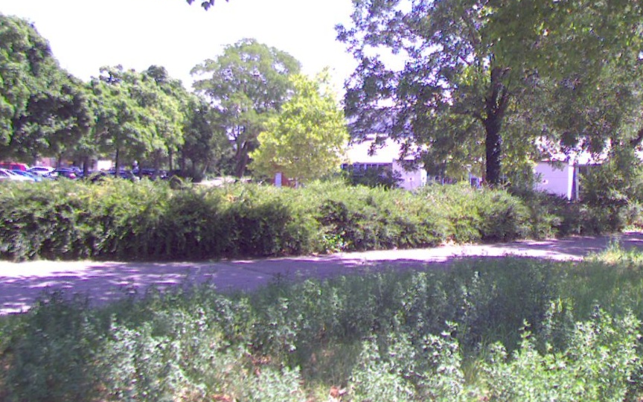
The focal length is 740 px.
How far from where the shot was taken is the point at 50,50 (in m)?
41.4

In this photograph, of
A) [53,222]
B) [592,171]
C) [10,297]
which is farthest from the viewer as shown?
[592,171]

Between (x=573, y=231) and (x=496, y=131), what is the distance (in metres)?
5.47

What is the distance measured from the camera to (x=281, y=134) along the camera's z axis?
50.7 metres

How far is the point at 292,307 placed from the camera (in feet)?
23.5

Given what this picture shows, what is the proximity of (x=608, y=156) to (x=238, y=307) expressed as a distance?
18574 millimetres

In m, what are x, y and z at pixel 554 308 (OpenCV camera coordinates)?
(2.22, 0.98, 6.89)

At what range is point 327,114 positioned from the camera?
49.4 metres

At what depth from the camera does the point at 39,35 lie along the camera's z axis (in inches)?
1635

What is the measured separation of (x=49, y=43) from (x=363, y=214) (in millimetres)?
34586

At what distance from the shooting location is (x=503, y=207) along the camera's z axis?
17.9 m

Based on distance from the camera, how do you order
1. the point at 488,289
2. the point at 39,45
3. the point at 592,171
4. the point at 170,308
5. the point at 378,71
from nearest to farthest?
the point at 170,308
the point at 488,289
the point at 592,171
the point at 378,71
the point at 39,45

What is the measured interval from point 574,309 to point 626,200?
19.1 m

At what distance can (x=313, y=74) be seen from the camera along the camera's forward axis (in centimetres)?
5053

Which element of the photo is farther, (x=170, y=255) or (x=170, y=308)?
(x=170, y=255)

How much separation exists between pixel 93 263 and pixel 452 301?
777 cm

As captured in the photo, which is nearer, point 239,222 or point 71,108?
point 239,222

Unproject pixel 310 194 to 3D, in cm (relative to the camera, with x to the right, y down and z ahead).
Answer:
(-18, -12, 1502)

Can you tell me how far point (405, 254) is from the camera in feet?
46.9

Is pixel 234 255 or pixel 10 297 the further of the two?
pixel 234 255

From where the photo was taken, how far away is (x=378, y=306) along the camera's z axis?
6805 mm

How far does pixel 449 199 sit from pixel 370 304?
39.1ft

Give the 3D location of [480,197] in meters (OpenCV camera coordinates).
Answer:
(3.98, -0.07, 18.10)
